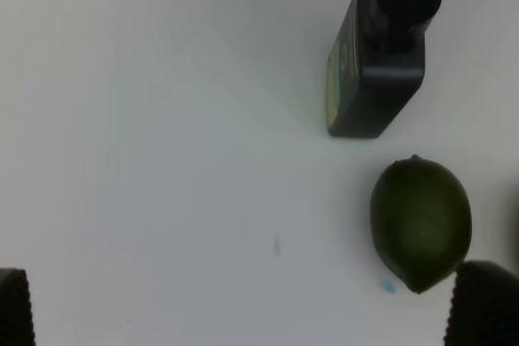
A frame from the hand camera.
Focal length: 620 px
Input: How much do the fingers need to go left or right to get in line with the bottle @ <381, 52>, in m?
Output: 0.082 metres right
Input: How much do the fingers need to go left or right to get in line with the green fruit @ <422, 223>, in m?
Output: 0.113 metres right
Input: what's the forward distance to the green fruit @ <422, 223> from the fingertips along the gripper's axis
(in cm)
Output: 21.0 centimetres
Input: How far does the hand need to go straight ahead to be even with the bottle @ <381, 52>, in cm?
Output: 21.9 centimetres
